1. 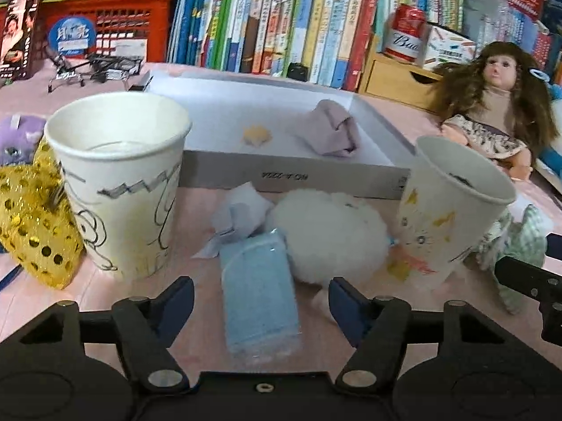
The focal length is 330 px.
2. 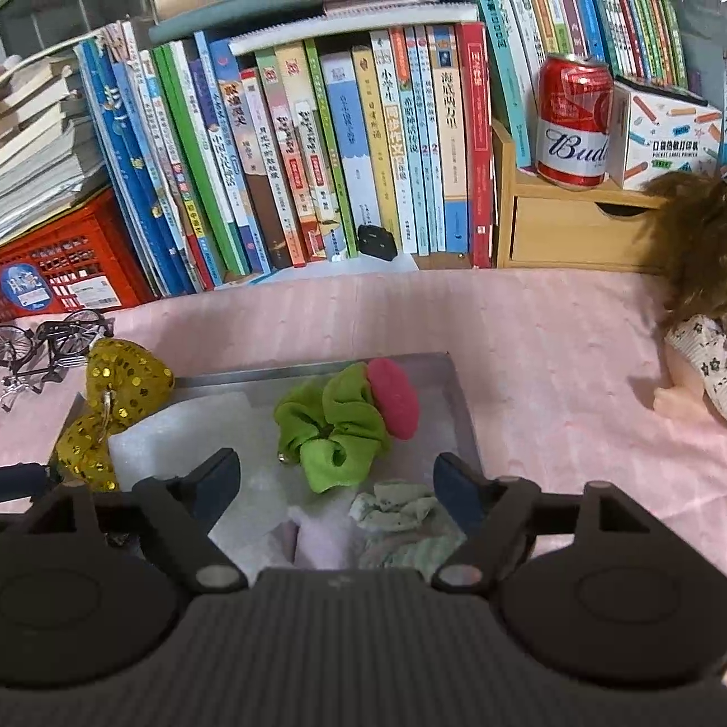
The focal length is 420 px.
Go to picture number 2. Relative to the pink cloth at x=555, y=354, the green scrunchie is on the left in the image.
